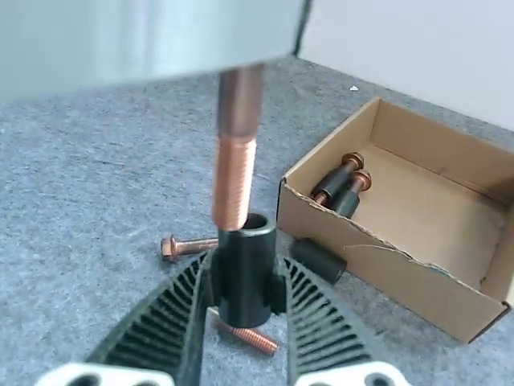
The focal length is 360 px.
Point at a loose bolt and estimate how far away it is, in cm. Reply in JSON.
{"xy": [187, 245], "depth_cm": 25.8}
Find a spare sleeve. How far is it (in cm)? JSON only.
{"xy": [318, 259], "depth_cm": 25.5}
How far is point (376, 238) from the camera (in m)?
0.225
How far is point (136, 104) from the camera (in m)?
0.400
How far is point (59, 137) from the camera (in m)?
0.352
